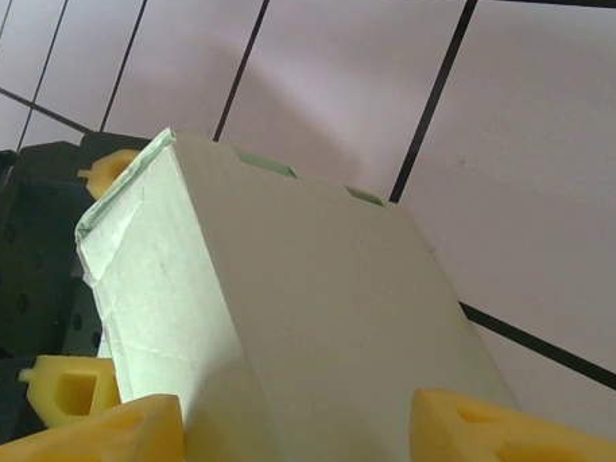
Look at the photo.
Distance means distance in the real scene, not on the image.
The distance separating the point at <175, 240> and the point at <272, 191> is roughly 3.0 cm.
The distance separating the point at <465, 260> and the point at <6, 186> is roughly 15.1 cm.
The distance separating the point at <461, 84> and the point at <293, 152> is roughly 7.2 cm.
The camera sees the point at <175, 240> at a depth of 10.8 cm.
Comparing how far the point at <293, 152> and the point at <6, 186> are from the camera, the nearer is the point at <6, 186>.
The depth gap between the point at <303, 411> and the farther point at <465, 260> is 8.0 cm.
Seen from the camera, the point at <461, 84> lies at a depth of 18.0 cm.
